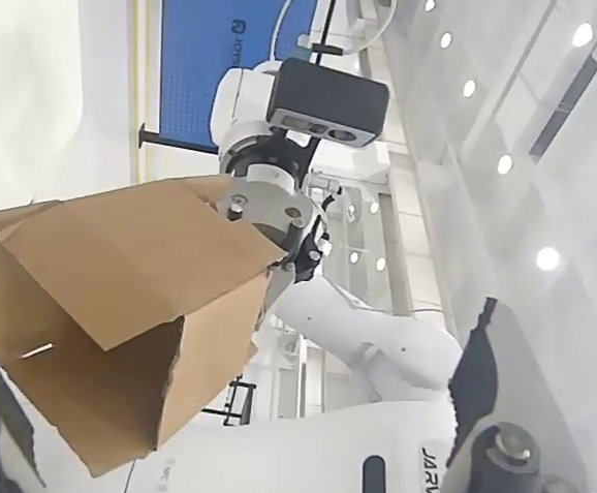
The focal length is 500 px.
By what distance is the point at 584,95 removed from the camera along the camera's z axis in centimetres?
530.9

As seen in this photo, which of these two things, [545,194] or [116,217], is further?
[545,194]

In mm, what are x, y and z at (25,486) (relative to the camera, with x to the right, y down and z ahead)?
(-42, 37, 69)

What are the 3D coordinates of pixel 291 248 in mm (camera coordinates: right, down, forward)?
(-5, 2, 328)

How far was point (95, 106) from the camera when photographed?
2.550 m

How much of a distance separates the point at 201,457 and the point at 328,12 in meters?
3.010

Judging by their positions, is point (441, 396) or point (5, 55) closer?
point (5, 55)

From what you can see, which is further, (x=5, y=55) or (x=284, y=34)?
(x=284, y=34)

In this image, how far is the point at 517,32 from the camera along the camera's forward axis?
6081 millimetres

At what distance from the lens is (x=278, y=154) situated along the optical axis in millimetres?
382

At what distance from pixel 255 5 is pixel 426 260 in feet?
14.454

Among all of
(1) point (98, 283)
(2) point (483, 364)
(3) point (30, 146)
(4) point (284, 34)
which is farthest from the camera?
(4) point (284, 34)

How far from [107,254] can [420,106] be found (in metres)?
7.749

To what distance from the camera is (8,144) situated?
1.676 ft

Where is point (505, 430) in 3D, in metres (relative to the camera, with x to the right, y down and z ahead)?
(0.036, 0.032, 0.089)

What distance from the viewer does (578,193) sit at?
17.185 feet

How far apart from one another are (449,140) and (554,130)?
1.565 metres

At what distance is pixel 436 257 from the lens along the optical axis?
6655mm

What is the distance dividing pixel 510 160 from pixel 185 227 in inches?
253.06

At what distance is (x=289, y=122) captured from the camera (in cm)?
30.4

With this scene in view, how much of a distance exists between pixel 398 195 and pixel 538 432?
6944 millimetres

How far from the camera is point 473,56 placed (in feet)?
22.253

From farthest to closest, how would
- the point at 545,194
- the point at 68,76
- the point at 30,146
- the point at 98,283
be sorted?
the point at 545,194 → the point at 68,76 → the point at 30,146 → the point at 98,283
